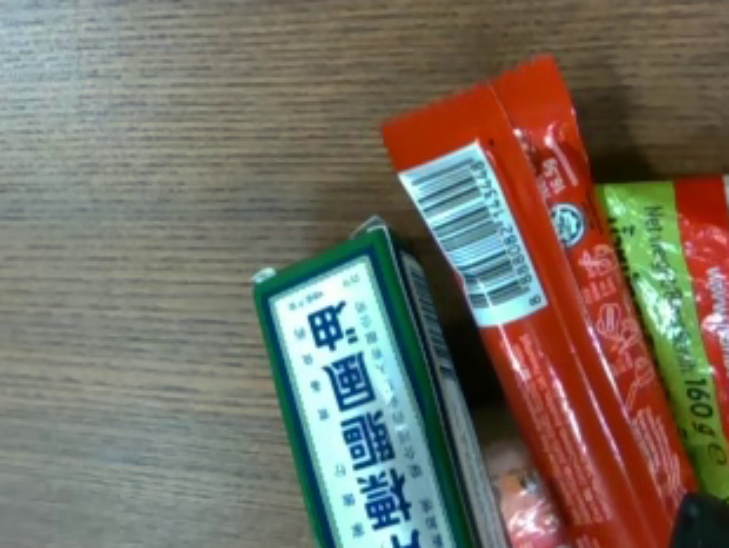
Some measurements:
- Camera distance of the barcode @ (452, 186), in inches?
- About 5.6 in from the camera.
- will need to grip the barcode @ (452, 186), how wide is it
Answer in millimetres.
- I'd say 14 mm.
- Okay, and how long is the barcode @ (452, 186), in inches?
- It measures roughly 1.3 in.
